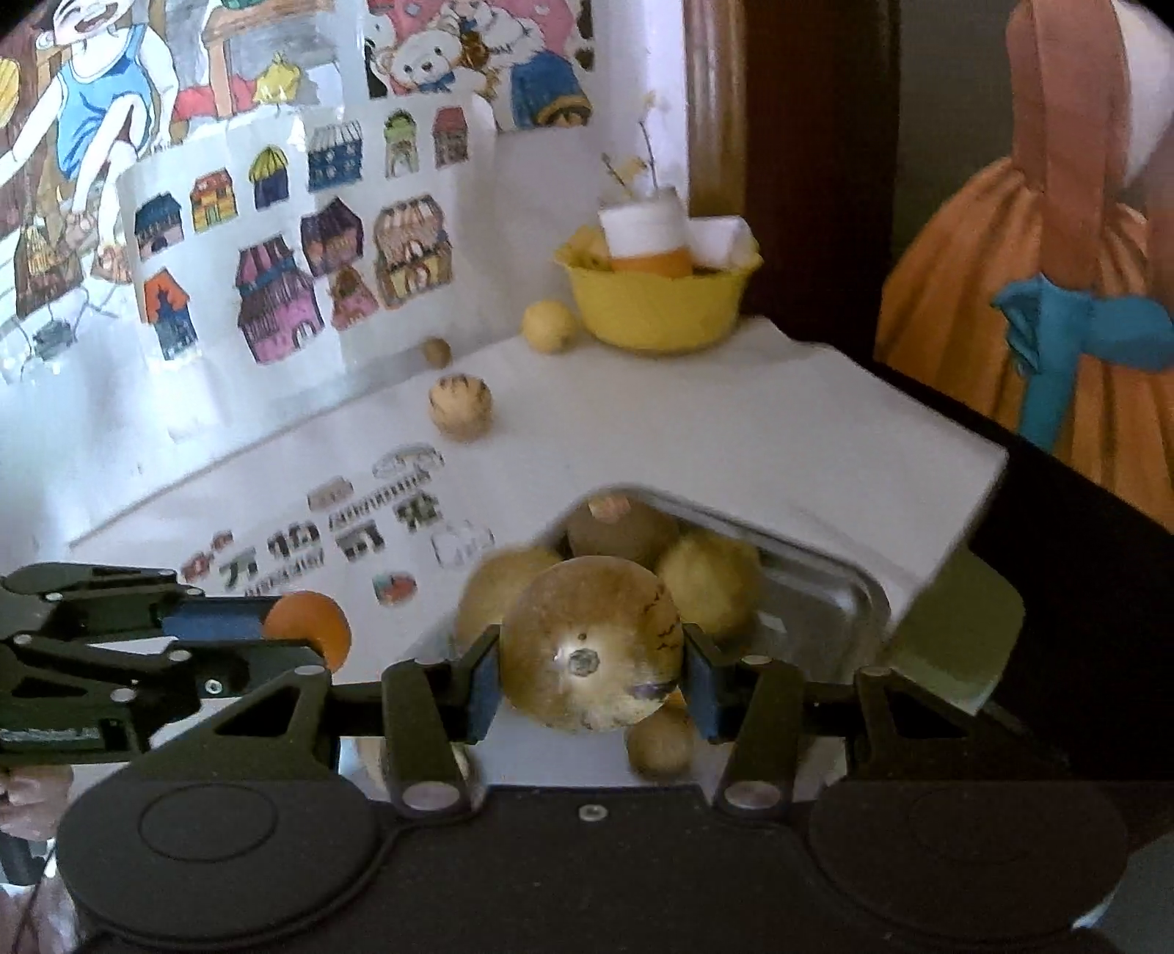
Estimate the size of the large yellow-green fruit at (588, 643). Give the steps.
True size: about 4.3 cm
Edge pixels: (500, 643), (682, 643)
Apparent size = 682 - 500 = 182 px
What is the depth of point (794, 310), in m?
0.685
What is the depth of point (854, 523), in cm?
34.4
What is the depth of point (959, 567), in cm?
62.5
